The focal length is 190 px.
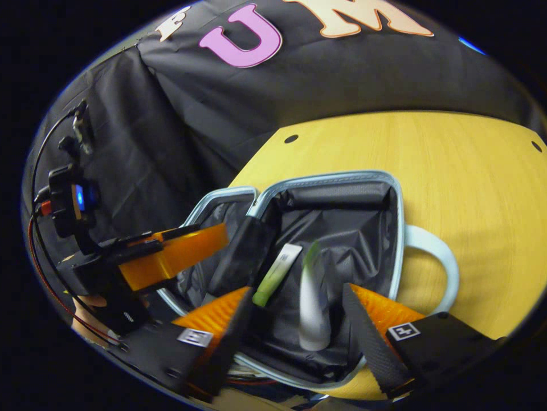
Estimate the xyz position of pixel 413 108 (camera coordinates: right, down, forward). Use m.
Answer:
(0.434, -0.362, 0.375)

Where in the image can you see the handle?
[444, 252]

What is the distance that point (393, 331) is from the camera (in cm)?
5.3

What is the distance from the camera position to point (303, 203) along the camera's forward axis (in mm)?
342

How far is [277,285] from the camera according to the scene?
288mm

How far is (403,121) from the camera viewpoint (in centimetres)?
37.4

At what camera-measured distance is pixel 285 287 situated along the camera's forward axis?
282 mm

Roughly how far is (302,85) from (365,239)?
564mm

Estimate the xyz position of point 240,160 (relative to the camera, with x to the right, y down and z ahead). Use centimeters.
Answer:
(-18.1, -27.6, 95.1)

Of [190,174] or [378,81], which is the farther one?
[190,174]

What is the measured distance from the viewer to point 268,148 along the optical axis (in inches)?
26.81

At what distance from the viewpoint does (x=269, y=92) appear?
0.545 m

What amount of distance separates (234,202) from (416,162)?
0.450 meters

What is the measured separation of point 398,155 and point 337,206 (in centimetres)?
22.6

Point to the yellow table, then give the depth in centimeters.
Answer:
[442, 160], 24.7 centimeters

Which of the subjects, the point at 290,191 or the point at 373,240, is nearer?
the point at 373,240

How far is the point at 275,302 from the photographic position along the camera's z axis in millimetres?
271

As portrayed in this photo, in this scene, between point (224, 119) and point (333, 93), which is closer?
point (333, 93)

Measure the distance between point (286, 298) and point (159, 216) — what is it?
2.625ft
